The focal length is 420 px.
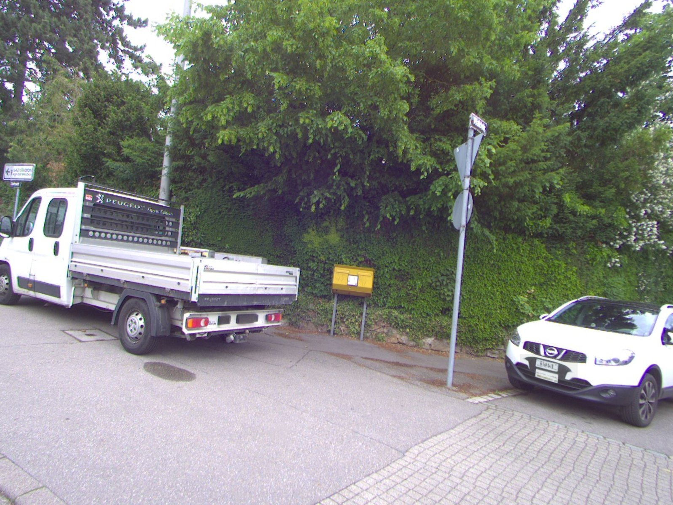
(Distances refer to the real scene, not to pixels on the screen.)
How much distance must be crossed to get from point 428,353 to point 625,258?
545 centimetres

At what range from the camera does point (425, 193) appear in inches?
345

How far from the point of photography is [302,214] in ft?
29.9

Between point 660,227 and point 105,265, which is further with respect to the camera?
point 660,227

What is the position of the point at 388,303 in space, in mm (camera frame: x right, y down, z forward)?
(1101, 1066, 9025)

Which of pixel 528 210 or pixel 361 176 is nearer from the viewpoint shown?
pixel 361 176

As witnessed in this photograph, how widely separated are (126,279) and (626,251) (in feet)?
36.0

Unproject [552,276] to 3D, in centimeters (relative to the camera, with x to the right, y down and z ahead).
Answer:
(474, 52, 941)

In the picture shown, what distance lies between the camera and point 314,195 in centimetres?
782

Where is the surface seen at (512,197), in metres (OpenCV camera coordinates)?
(3.38, -1.02, 8.24)

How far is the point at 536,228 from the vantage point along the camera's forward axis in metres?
9.03

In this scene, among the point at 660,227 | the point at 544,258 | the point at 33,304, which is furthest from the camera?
the point at 660,227

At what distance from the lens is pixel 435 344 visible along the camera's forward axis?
915 centimetres

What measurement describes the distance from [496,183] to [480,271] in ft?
6.97

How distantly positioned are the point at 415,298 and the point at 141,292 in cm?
570

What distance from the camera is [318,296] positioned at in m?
9.18

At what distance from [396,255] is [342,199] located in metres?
1.95

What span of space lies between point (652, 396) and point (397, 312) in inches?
175

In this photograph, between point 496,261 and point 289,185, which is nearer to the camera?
point 289,185

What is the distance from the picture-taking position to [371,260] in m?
9.04

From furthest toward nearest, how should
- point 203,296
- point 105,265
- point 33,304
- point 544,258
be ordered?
point 544,258, point 33,304, point 105,265, point 203,296

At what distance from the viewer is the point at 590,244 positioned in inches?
386

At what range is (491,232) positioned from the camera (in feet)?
29.8
